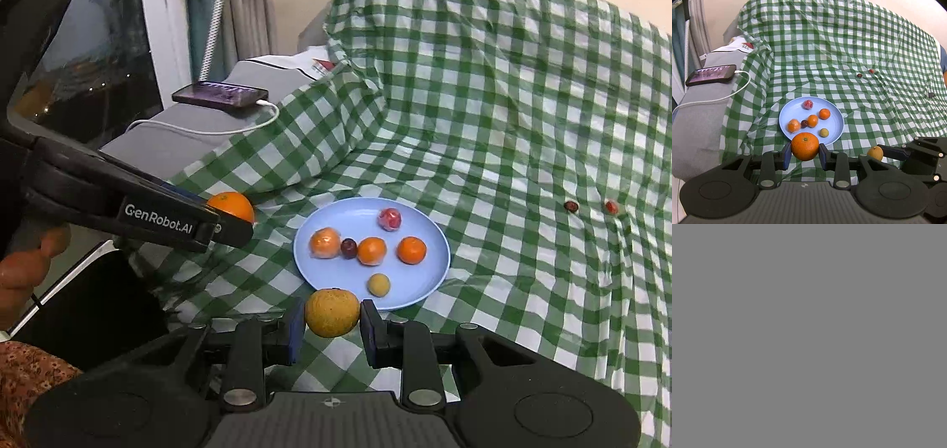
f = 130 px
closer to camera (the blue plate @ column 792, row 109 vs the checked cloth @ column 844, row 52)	the blue plate
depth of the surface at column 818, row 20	55.1 centimetres
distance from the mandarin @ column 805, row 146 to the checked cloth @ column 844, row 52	66.8 centimetres
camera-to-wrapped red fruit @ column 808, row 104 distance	42.6 centimetres
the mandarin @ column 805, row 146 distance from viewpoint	14.0 centimetres
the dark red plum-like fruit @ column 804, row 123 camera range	37.6 centimetres
